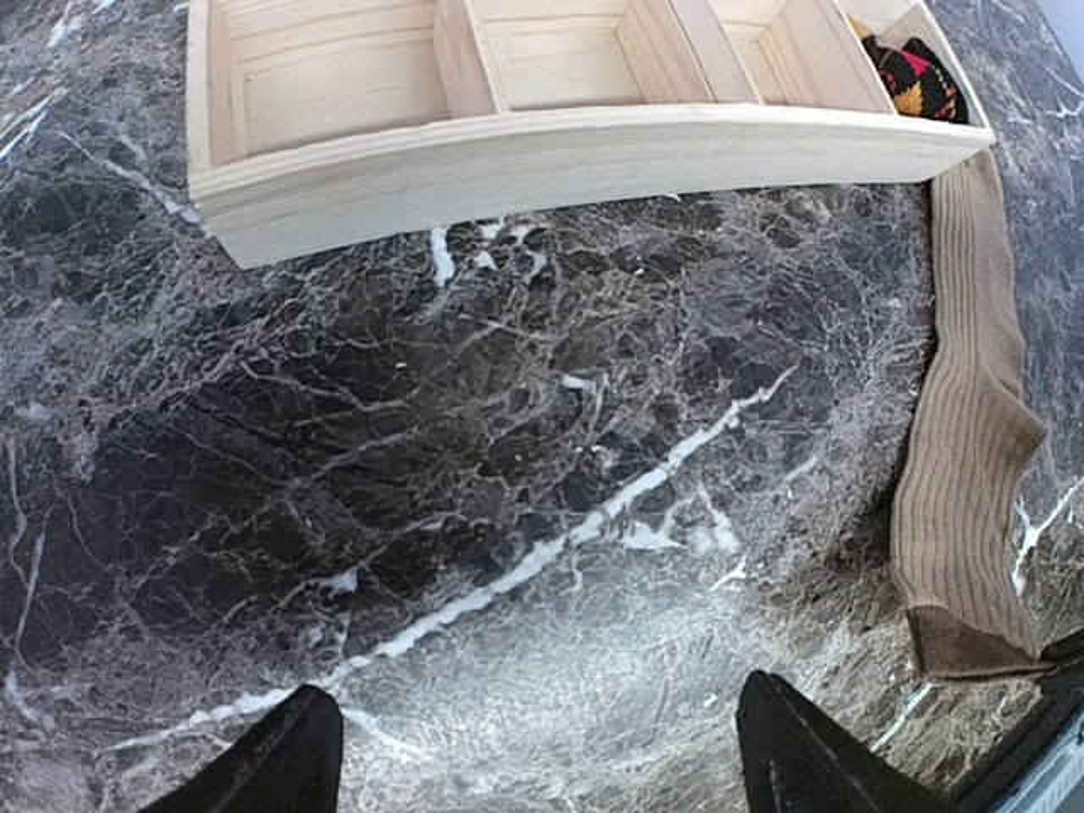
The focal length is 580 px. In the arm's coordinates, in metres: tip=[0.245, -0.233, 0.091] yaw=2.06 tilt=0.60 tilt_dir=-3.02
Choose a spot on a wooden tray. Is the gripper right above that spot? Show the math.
Wooden tray: pixel (351, 119)
Spot straight below the gripper: (477, 619)
Error right in the picture ≈ -0.045 m
Error up in the picture ≈ 0.164 m
Picture right, in the arm's axes = (cos(yaw), sin(yaw)) = (cos(2.06), sin(2.06)) = (-0.470, 0.883)
Picture up, in the arm's axes = (-sin(yaw), cos(yaw)) = (-0.883, -0.470)
Move = error right · picture right + error up · picture up = -0.045 · (-0.470, 0.883) + 0.164 · (-0.883, -0.470) = (-0.124, -0.117) m
New position = tip + move = (0.245, -0.233) + (-0.124, -0.117) = (0.121, -0.350) m
Length of the move = √((-0.124)² + (-0.117)²) = 0.170 m
Lined up (within 0.02 m)? 0.170 ≥ 0.02, so no
